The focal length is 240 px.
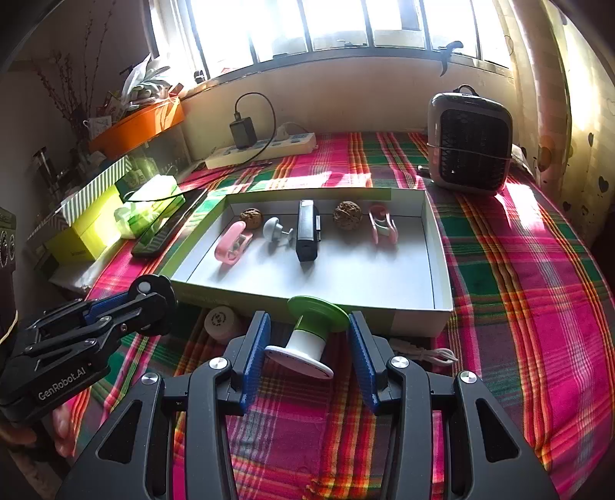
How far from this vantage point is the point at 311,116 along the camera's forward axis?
0.497m

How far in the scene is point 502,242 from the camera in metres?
0.190

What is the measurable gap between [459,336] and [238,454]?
174mm

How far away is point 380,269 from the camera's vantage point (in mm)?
198

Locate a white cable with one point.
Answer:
(427, 352)

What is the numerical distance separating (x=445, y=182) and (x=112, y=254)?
549 millimetres

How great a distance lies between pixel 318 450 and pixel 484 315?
15.5 centimetres

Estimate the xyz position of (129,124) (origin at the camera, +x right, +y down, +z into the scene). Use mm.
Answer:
(-385, -292, 346)

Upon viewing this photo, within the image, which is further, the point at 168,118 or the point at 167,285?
the point at 168,118

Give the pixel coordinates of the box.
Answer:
(438, 246)

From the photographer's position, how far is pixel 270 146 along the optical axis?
445 mm

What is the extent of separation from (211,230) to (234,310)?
0.123m

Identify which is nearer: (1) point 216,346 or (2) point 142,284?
(2) point 142,284

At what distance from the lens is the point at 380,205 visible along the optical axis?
233 millimetres

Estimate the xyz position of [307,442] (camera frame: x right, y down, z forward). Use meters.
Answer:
(0.001, 0.113, 0.112)

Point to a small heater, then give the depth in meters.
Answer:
(469, 150), 0.213 meters

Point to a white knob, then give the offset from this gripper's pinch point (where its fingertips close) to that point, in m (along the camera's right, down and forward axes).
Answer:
(274, 228), offset (-0.032, -0.066, 0.105)

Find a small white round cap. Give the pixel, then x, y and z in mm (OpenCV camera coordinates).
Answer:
[220,322], at (-65, 49, 168)

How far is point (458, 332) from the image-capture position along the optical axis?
142mm

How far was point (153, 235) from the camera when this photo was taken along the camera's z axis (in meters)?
0.329

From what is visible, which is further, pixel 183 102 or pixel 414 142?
pixel 183 102

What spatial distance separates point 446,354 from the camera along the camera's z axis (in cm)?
12.3
